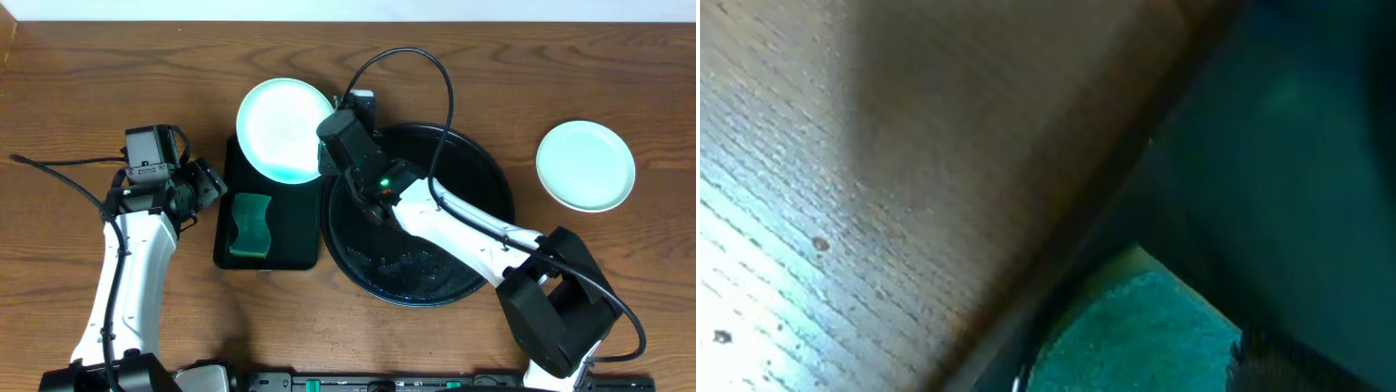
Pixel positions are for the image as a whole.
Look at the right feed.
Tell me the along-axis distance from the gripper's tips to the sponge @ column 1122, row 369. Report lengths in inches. 2.5 inches
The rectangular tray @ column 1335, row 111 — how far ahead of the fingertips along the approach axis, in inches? 5.0 inches
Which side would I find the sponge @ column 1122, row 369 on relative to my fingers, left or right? right
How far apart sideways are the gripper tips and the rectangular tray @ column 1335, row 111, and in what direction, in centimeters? right by 12.2 centimeters
